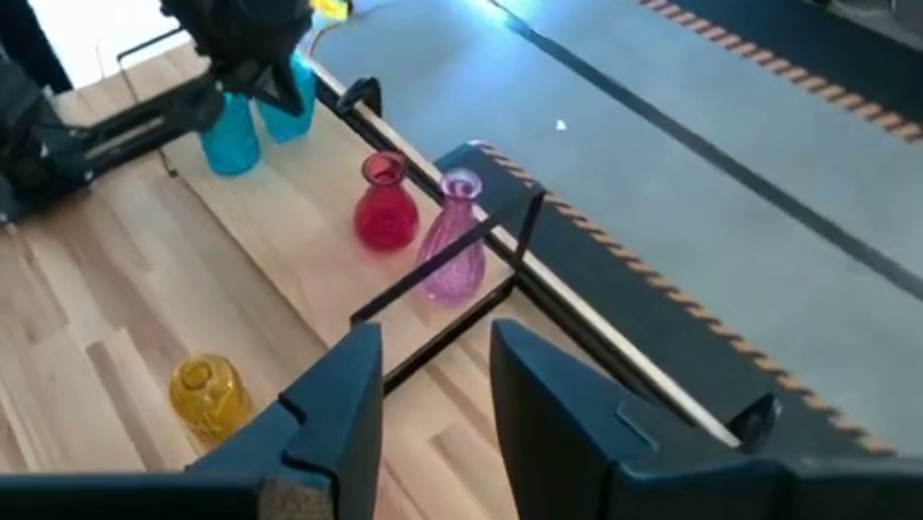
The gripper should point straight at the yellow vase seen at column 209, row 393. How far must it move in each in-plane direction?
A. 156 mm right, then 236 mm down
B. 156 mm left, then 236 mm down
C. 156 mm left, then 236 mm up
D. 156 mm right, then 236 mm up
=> B. 156 mm left, then 236 mm down
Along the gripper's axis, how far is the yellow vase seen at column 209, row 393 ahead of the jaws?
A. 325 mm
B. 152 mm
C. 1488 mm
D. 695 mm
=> A. 325 mm
